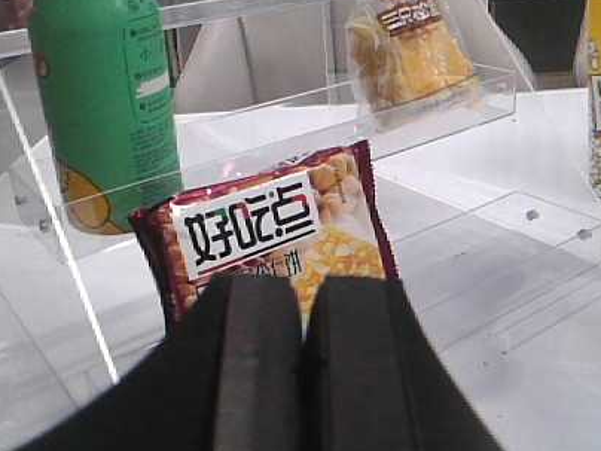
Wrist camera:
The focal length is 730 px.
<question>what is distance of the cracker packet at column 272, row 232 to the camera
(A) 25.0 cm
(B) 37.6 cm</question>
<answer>(B)</answer>
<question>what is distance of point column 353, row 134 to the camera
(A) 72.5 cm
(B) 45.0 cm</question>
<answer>(B)</answer>
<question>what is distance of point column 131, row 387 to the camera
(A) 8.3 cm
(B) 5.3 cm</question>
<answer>(A)</answer>
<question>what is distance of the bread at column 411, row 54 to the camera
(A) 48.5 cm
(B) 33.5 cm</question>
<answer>(A)</answer>
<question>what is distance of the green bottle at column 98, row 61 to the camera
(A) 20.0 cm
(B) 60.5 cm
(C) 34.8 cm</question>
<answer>(C)</answer>
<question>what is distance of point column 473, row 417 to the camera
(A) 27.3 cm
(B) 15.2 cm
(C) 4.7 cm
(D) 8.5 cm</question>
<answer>(D)</answer>
